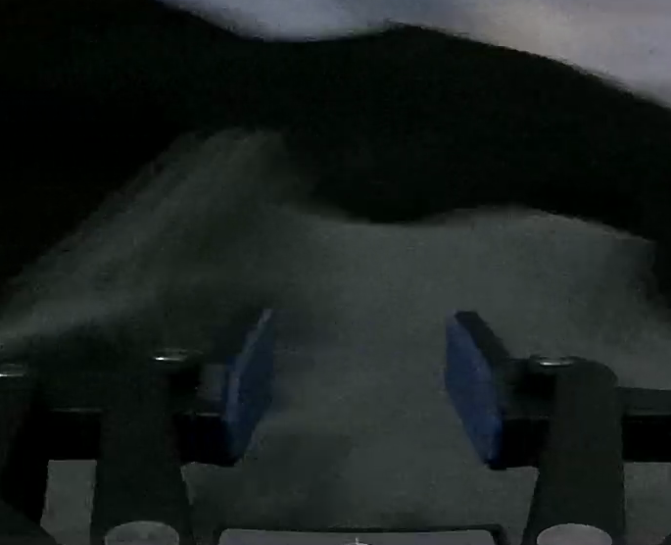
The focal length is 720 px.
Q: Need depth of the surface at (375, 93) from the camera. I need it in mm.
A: Somewhere near 324 mm.
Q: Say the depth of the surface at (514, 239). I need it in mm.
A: It's about 239 mm away.
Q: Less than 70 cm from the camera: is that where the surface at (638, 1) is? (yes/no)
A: yes
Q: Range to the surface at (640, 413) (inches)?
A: Looks like 3.4 in.
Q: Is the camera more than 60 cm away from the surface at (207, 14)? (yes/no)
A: no
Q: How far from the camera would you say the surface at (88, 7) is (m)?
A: Its depth is about 0.307 m.
